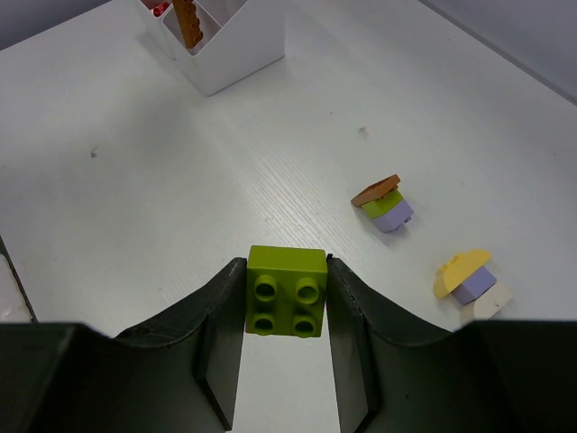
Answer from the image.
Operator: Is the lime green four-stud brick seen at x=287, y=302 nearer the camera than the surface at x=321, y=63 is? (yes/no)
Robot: yes
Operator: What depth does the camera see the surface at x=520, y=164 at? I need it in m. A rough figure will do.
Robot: It's roughly 0.44 m from the lens.
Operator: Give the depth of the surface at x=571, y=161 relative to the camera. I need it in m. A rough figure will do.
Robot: It's roughly 0.44 m from the lens.
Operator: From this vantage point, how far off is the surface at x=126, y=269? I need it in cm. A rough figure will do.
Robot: Looks like 39 cm.
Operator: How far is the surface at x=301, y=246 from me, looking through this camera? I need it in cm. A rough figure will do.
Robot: About 40 cm from the camera.
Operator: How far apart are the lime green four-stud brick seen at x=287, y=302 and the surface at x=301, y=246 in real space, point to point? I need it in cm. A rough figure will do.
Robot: They're about 26 cm apart.
